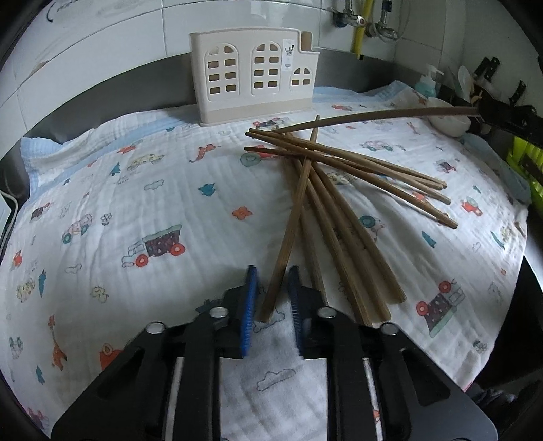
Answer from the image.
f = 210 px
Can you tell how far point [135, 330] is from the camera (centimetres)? Estimated at 9.6 cm.
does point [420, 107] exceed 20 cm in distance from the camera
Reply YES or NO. YES.
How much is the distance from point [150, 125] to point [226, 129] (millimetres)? About 139 mm, straight-line.
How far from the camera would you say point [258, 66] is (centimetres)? Estimated at 22.9 cm.
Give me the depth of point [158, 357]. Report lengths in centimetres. 4.9 cm, roughly.
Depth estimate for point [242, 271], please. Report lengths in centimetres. Close to 13.0 cm.
